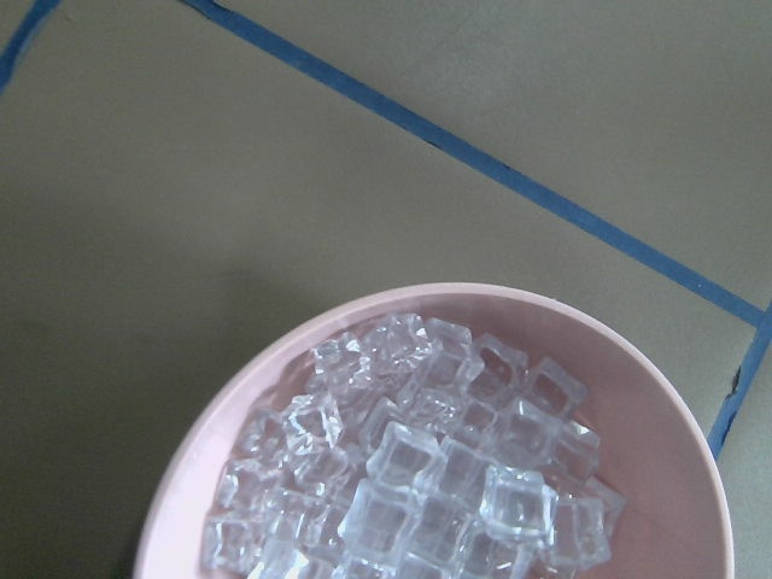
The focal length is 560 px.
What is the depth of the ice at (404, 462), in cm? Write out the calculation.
Physical size: about 2.6 cm
Endpoints: (390, 488), (422, 431)
Size in the image = sqrt((422 - 390)^2 + (488 - 431)^2) = 65 px
Distance = focal length * physical size / size in the image = 560 * 2.6 / 65 = 22.4 cm
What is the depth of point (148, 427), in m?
0.265
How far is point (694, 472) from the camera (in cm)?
20.5
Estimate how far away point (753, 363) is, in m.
0.307
